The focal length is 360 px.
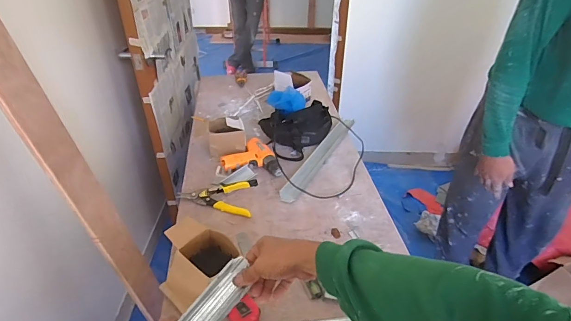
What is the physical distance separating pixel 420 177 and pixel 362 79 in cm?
69.2

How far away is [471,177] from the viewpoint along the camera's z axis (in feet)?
3.935

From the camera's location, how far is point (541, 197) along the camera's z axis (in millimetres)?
1168

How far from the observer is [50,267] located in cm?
102.3

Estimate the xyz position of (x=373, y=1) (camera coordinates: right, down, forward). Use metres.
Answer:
(0.469, -0.849, 1.931)

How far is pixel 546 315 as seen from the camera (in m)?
0.260

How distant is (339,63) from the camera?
1.932 metres

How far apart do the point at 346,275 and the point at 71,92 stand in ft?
3.612

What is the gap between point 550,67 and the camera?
89.3 cm

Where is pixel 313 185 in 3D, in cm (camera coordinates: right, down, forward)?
(8.3, 7.4, 109.2)

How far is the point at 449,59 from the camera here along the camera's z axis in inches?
74.97

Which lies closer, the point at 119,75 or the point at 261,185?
the point at 261,185

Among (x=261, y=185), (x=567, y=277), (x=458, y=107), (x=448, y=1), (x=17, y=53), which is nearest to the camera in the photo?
(x=17, y=53)

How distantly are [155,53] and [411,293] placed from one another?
3.793ft

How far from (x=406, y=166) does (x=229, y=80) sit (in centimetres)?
127.6

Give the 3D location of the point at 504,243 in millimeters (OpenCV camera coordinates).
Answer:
(829, 317, 1390)

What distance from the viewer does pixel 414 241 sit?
6.097 feet

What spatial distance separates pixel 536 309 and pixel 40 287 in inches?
45.31

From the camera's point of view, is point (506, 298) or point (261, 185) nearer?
point (506, 298)

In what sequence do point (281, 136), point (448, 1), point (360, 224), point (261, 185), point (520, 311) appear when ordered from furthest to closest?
point (448, 1), point (281, 136), point (261, 185), point (360, 224), point (520, 311)

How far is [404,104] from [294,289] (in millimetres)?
1656

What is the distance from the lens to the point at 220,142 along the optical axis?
1.176 metres

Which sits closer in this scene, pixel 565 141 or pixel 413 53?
pixel 565 141
